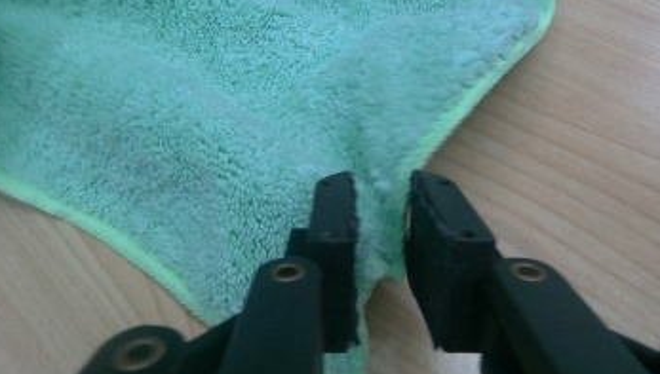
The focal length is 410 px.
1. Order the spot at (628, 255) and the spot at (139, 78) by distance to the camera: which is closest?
The spot at (628, 255).
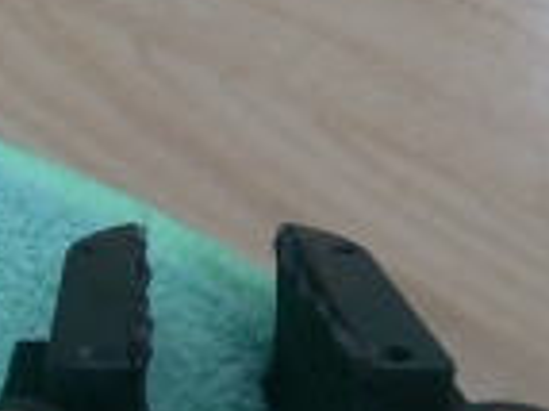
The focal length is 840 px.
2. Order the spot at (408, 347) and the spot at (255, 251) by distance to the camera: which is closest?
The spot at (408, 347).
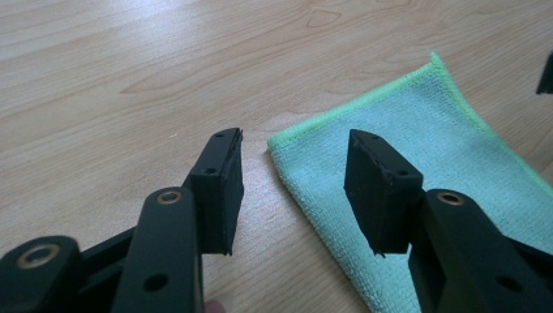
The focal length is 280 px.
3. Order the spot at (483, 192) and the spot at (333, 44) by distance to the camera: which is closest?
The spot at (483, 192).
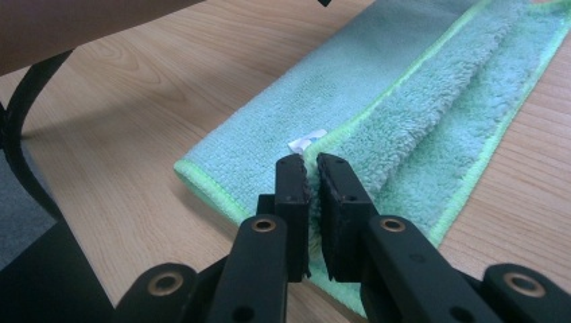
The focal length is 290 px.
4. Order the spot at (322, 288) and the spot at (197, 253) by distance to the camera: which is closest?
The spot at (322, 288).
